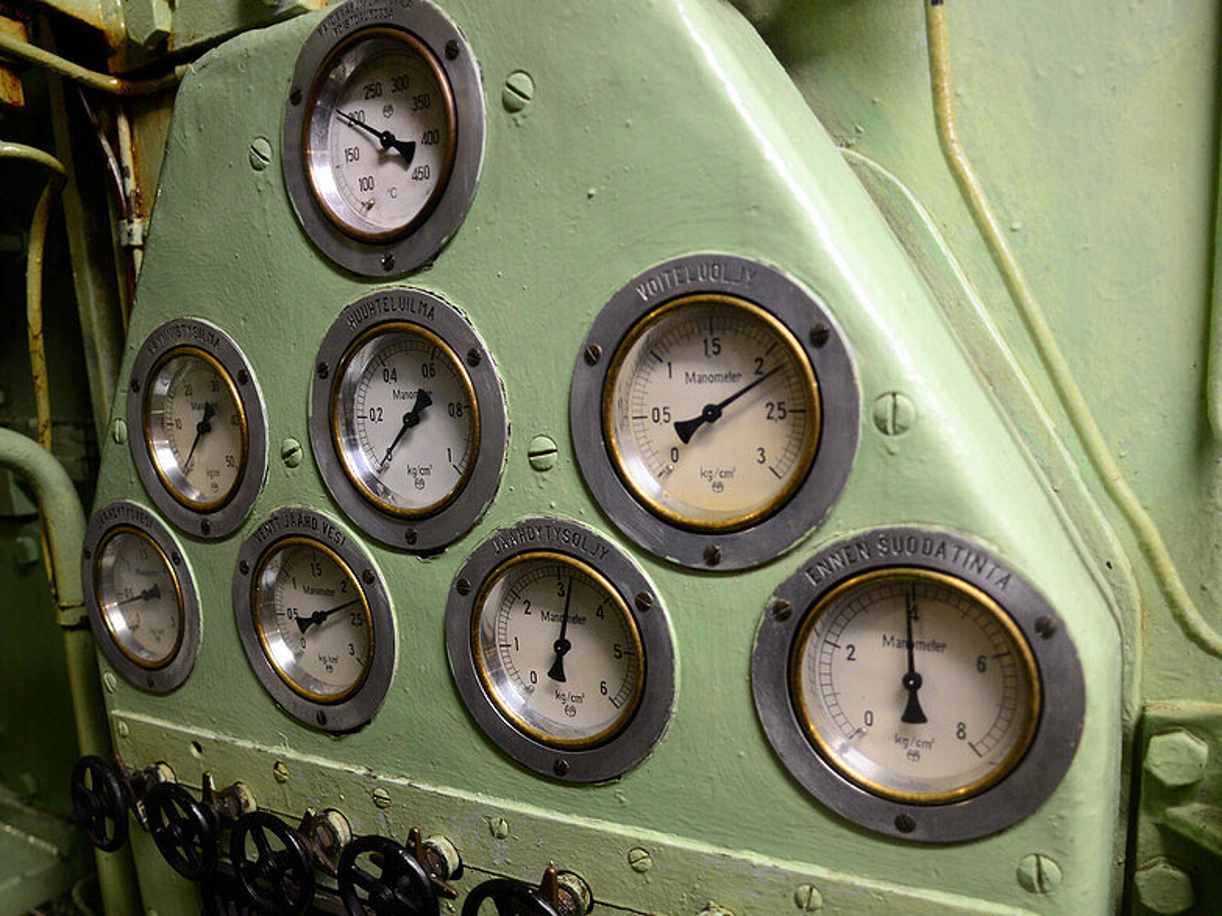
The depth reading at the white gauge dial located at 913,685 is 0.42m.
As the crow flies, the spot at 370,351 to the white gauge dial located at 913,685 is 0.31m.
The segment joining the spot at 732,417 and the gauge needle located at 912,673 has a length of 0.13m.
